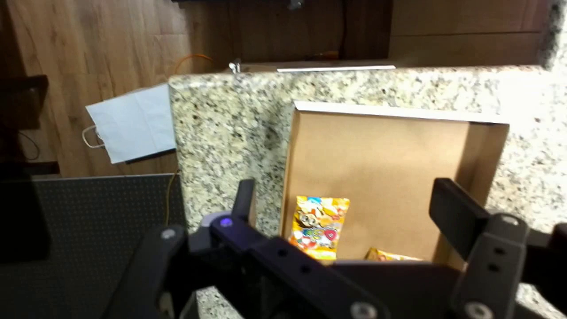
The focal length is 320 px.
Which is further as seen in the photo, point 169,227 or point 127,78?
point 127,78

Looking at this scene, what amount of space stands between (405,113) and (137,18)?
3.716 feet

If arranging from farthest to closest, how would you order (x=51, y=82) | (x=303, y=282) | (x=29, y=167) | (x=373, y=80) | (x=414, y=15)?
(x=29, y=167)
(x=51, y=82)
(x=414, y=15)
(x=373, y=80)
(x=303, y=282)

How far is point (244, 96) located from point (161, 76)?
0.94m

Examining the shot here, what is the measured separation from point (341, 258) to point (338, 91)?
0.979 ft

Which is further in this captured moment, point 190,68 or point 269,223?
point 190,68

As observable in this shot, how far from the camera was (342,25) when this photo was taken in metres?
1.25

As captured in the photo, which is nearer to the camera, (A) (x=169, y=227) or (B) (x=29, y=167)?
(A) (x=169, y=227)

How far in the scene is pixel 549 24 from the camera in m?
0.48

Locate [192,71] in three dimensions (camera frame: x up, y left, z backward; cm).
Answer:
(34.9, 36.9, -128.3)

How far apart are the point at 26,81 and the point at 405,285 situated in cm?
154.2

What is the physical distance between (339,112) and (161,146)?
93.7 centimetres

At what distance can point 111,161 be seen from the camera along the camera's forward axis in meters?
1.24

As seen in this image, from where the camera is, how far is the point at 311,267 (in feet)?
0.28

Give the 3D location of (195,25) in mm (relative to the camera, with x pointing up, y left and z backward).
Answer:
(510, 341, -1232)

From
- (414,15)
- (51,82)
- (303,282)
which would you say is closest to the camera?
(303,282)

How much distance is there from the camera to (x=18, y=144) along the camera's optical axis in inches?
52.71

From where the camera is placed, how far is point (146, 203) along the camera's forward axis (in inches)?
57.44

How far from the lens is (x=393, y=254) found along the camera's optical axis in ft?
1.93

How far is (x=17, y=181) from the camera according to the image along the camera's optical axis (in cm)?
137.9

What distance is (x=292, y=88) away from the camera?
0.48 meters

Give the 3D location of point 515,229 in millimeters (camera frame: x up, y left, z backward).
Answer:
(-24, -79, -111)

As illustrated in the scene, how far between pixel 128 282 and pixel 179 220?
4.943 ft
